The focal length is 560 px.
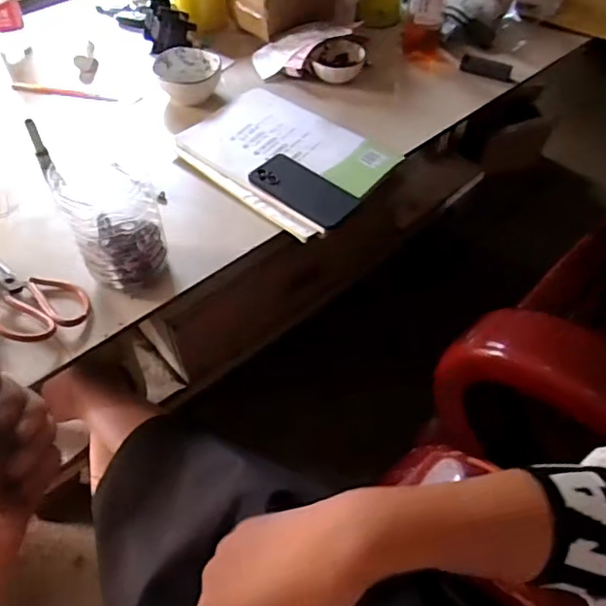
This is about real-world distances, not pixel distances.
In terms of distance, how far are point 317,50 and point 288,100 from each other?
0.140 metres

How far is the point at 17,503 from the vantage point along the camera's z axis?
33.3 cm

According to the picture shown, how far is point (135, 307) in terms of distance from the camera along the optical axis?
698 millimetres

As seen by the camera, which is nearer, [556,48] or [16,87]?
[16,87]

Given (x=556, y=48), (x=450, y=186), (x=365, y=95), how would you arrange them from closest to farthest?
(x=365, y=95), (x=556, y=48), (x=450, y=186)

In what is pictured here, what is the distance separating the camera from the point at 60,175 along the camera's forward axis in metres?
0.835

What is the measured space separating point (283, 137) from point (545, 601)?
2.281 feet

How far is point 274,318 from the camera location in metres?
0.966

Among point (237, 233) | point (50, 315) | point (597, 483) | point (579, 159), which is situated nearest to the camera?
point (597, 483)

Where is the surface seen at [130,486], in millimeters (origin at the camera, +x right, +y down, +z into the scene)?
(-202, 214, 660)

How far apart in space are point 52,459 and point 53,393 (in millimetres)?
532

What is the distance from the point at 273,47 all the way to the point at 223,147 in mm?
282

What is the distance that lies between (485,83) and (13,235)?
791 mm

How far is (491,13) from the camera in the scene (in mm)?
1073

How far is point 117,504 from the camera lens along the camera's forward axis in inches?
25.67

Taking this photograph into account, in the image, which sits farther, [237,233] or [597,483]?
[237,233]

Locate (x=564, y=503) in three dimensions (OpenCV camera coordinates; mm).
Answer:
(145, 111, 312)

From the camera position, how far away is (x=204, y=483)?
23.47 inches

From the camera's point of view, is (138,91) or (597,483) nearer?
(597,483)

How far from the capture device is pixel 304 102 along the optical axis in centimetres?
94.3

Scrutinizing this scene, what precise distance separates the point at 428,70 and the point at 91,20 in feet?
2.113

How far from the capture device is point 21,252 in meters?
0.742

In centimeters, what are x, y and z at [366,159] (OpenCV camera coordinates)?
(9.5, -21.5, 84.7)
